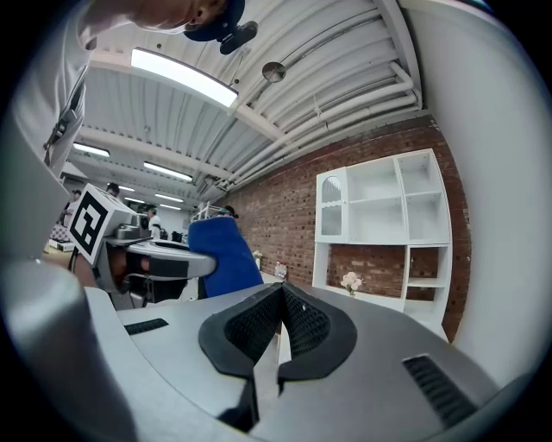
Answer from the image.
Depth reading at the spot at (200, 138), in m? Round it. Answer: 1.9
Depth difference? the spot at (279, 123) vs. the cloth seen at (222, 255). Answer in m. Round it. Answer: 1.5
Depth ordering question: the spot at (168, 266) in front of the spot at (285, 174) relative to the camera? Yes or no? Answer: Yes.
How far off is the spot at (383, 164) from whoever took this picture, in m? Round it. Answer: 0.8
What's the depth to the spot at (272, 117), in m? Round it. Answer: 1.6
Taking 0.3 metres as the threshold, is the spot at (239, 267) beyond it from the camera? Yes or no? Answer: No.
